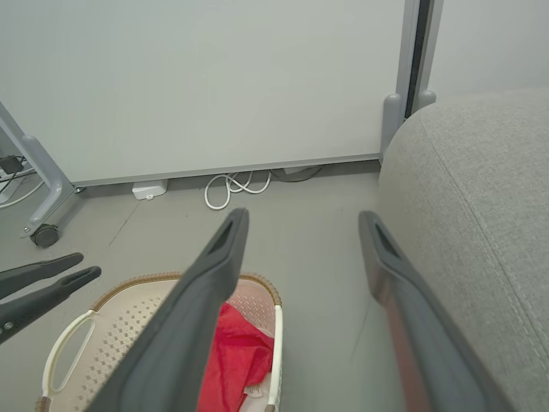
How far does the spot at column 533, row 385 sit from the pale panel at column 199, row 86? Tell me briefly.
Approximately 70.5 cm.
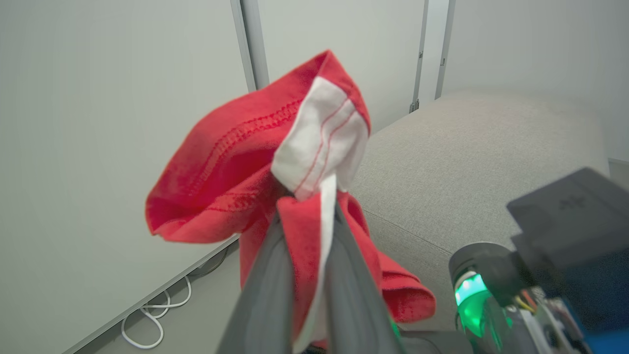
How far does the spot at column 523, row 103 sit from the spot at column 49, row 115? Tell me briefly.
Approximately 125.1 cm.
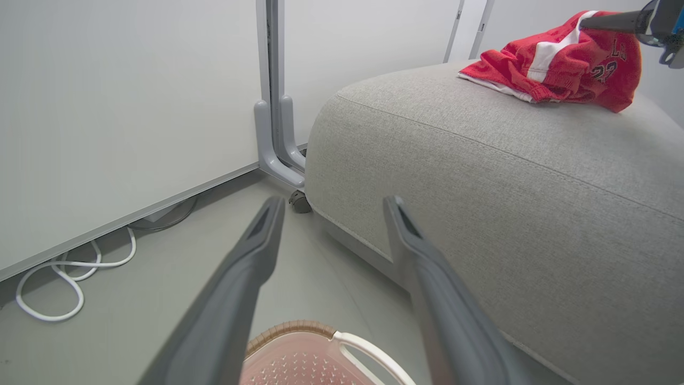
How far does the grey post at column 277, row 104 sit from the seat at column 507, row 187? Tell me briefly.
Approximately 56.9 cm.
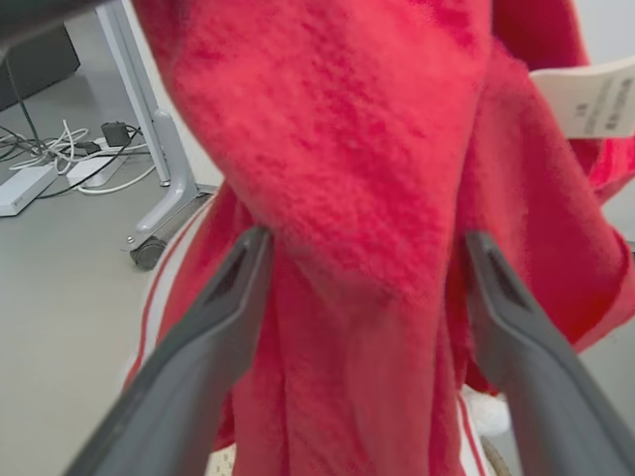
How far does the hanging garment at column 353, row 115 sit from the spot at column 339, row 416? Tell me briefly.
Approximately 6.7 cm.
